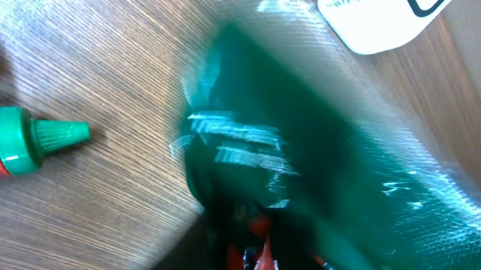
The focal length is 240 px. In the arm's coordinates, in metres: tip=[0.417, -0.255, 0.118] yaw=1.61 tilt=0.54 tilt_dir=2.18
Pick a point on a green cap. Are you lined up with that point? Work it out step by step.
Green cap: at (32, 137)
Spot straight below the gripper: (172, 150)
Gap right in the image ≈ -0.086 m
Gap up in the image ≈ 0.022 m
Image right, in the arm's axes = (cos(yaw), sin(yaw)) = (cos(1.61), sin(1.61)) = (-0.039, 0.999)
Image up, in the arm's axes = (-sin(yaw), cos(yaw)) = (-0.999, -0.039)
Move = gap right × image right + gap up × image up = -0.086 × (-0.039, 0.999) + 0.022 × (-0.999, -0.039) = (-0.019, -0.087) m
New position = tip + move = (0.417, -0.255) + (-0.019, -0.087) = (0.398, -0.342) m
Distance to move = √((-0.019)² + (-0.087)²) = 0.089 m
Lined up (within 0.02 m)? 0.089 ≥ 0.02, so no
